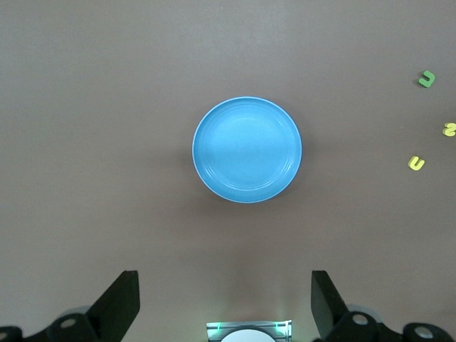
Prompt: What is the two-direction offset between the gripper axis and the blue plate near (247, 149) in cm?
Response: 1.6 centimetres to the right, 5.9 centimetres up

Prompt: Would the gripper still be short of the blue plate after advancing 71 centimetres in the direction it points? (Y/N)
Response: N

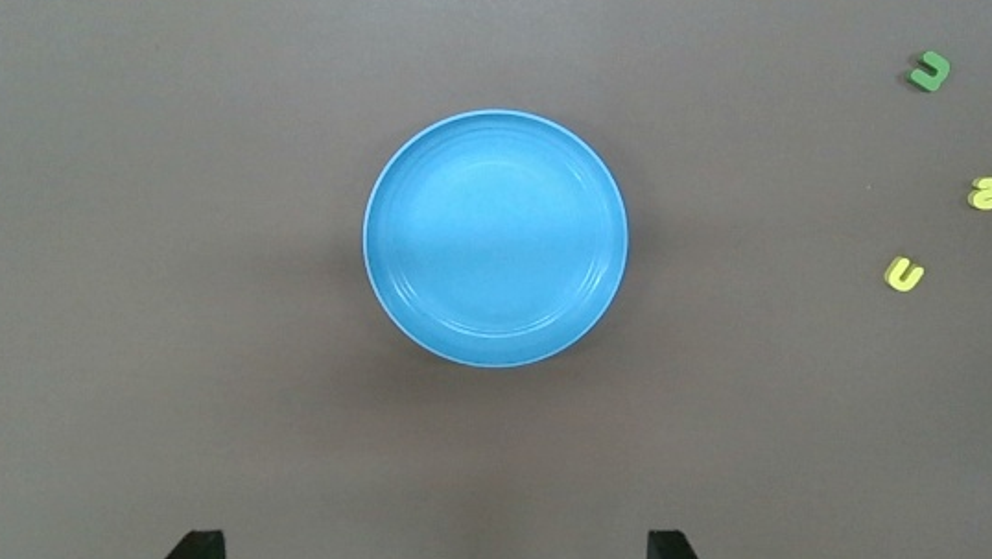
Prompt: What is the two-direction offset between the gripper axis and the blue plate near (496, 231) in cm?
Response: 2.0 centimetres to the right, 6.2 centimetres up

Prompt: Would the gripper still be short of the blue plate after advancing 30 centimetres in the direction it points? (Y/N)
Response: Y

